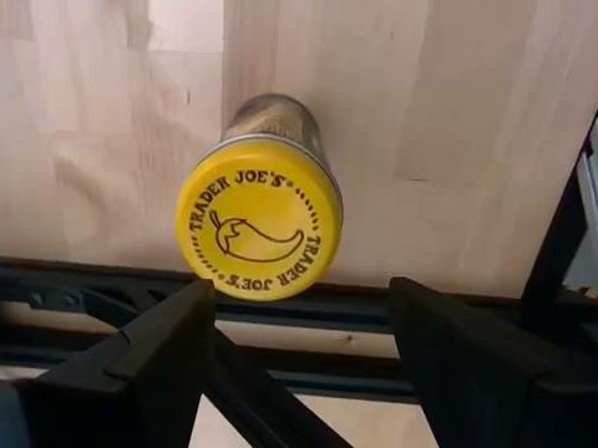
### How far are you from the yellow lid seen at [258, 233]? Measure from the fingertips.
About 0.021 meters

